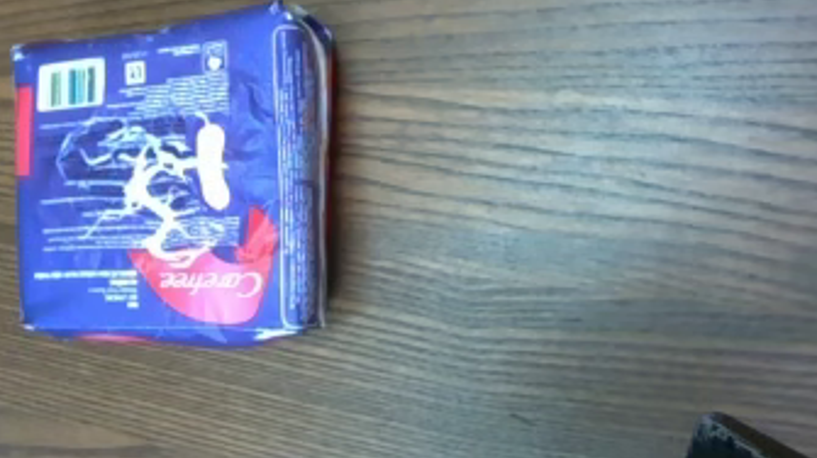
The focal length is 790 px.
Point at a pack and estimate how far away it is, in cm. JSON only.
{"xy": [169, 186], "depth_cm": 29.2}
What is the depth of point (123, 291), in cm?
29.9
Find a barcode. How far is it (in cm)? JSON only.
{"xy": [79, 79], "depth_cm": 31.3}
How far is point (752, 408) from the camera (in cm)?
26.7
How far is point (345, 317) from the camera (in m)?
0.32
